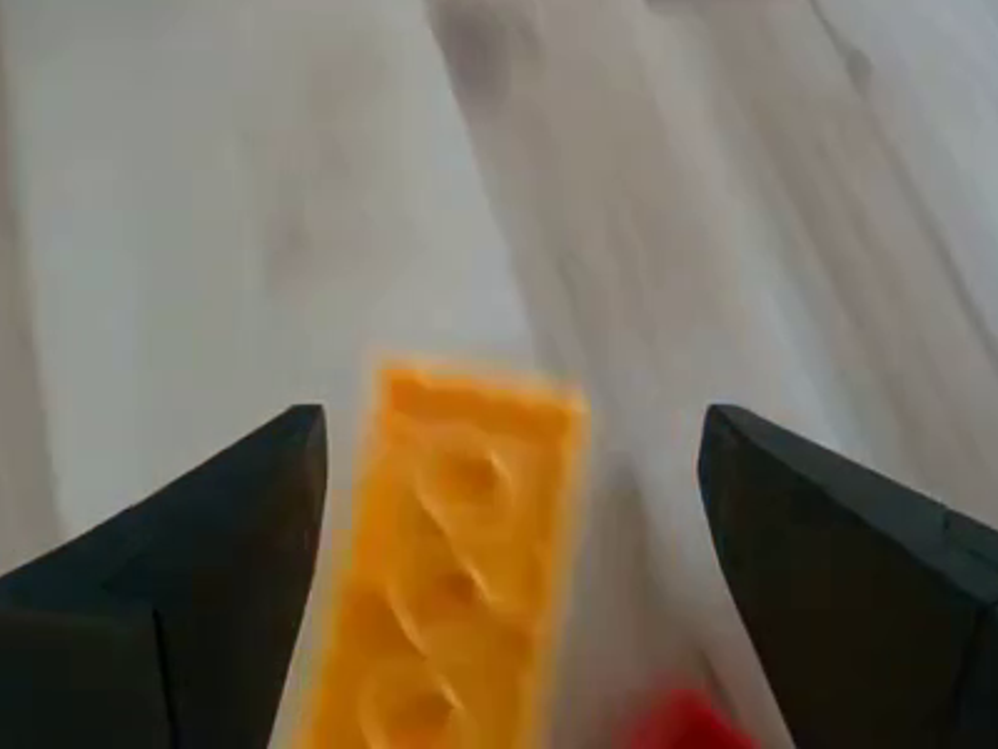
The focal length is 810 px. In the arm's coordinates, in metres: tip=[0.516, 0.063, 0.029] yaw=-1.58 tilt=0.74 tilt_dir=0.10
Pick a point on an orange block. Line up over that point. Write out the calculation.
Orange block: pixel (445, 575)
Going straight down, the gripper lands at: (517, 439)
Gap right in the image ≈ -0.010 m
Gap up in the image ≈ -0.017 m
Image right, in the arm's axes = (cos(yaw), sin(yaw)) = (cos(-1.58), sin(-1.58)) = (-0.009, -1.000)
Image up, in the arm's axes = (-sin(yaw), cos(yaw)) = (1.000, -0.009)
Move = gap right × image right + gap up × image up = -0.010 × (-0.009, -1.000) + (-0.017) × (1.000, -0.009) = (-0.017, 0.010) m
New position = tip + move = (0.516, 0.063) + (-0.017, 0.010) = (0.499, 0.073) m
Length of the move = √((-0.017)² + 0.010²) = 0.01972 m
Lined up to begin with (within 0.02 m)? 0.01972 < 0.02, so yes
